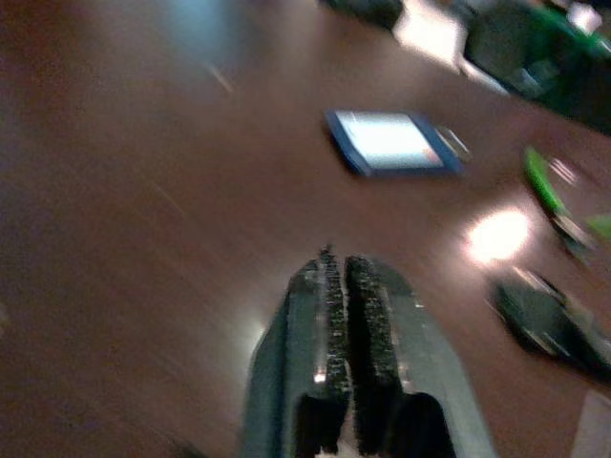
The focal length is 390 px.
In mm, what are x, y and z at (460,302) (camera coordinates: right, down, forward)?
(91, 46, 227)

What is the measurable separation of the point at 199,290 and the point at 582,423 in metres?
0.206

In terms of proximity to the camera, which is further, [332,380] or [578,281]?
[578,281]

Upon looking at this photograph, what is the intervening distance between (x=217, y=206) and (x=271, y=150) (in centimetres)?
8.4

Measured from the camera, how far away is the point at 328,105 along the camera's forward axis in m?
0.381

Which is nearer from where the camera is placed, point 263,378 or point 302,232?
point 263,378

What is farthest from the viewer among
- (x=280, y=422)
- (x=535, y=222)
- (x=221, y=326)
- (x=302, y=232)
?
(x=535, y=222)

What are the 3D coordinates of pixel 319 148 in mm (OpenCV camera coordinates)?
(12, -64, 326)

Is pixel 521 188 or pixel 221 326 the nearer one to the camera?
pixel 221 326

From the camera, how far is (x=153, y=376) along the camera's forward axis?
0.164 metres

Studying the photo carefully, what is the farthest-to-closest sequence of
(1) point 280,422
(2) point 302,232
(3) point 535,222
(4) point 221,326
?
(3) point 535,222
(2) point 302,232
(4) point 221,326
(1) point 280,422

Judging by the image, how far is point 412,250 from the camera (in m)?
0.251

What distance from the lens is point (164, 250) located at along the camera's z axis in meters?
0.214

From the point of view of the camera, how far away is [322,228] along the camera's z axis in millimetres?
251

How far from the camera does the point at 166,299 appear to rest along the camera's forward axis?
0.193 m

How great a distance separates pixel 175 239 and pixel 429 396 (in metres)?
0.184

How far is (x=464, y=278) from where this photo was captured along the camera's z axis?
0.799 ft

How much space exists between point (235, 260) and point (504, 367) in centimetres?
15.5

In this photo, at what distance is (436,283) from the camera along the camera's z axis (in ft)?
0.767

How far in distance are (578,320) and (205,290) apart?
0.719 ft

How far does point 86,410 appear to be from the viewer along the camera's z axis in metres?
0.150

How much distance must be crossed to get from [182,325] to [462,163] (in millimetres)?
286

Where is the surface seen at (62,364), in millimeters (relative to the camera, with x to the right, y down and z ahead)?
(-101, 58, 160)
